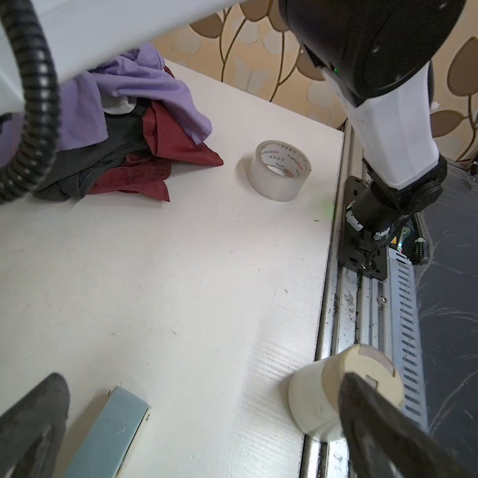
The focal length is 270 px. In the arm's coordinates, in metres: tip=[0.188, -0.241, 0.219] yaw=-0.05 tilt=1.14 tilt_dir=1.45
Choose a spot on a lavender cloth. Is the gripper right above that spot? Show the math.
Lavender cloth: pixel (134, 75)
Where the gripper would land: (169, 436)
Gap right in the image ≈ -0.089 m
Gap up in the image ≈ 0.406 m
Image right, in the arm's axes = (cos(yaw), sin(yaw)) = (cos(-0.05), sin(-0.05)) = (0.999, -0.050)
Image up, in the arm's axes = (-sin(yaw), cos(yaw)) = (0.050, 0.999)
Move = gap right · image right + gap up · image up = -0.089 · (0.999, -0.050) + 0.406 · (0.050, 0.999) = (-0.069, 0.410) m
Target = tip + move = (0.188, -0.241) + (-0.069, 0.410) = (0.119, 0.169) m
Distance to move = √((-0.069)² + 0.410²) = 0.416 m
Lined up (within 0.02 m)? 0.416 ≥ 0.02, so no
